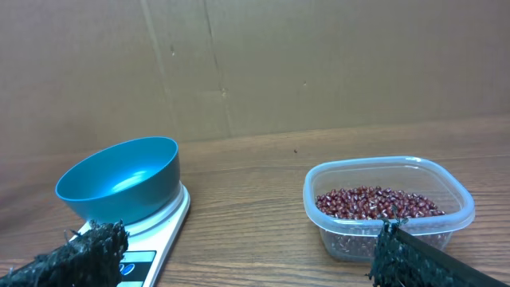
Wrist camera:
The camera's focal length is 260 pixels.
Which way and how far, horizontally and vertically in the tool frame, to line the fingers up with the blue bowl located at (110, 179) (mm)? The alignment correction needed for the blue bowl located at (110, 179) in the gripper frame is 238 mm to the left and 162 mm down.
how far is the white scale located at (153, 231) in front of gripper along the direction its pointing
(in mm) The along-axis distance from the fingertips to the white scale located at (153, 231) works out to 194 mm.
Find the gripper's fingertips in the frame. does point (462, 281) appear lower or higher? Point (462, 281) is lower in the frame.
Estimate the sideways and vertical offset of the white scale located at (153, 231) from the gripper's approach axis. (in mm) The in-plane displacement from the gripper axis to the white scale located at (153, 231) amounts to 136 mm to the left and 183 mm down.
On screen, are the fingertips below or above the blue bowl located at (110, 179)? The fingertips appear below the blue bowl located at (110, 179) in the picture.
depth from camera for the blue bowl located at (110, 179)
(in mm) Measured from the camera, the blue bowl located at (110, 179) is 425 mm away.
